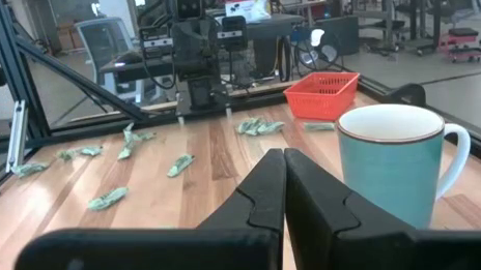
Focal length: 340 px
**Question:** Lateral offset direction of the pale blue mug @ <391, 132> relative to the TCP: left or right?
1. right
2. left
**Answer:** 1

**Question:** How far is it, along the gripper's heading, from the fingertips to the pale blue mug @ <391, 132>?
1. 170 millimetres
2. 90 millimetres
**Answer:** 1

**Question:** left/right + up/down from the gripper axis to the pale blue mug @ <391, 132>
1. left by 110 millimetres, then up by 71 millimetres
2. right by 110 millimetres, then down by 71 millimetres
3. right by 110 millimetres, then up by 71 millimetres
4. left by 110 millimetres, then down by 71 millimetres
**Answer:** 2

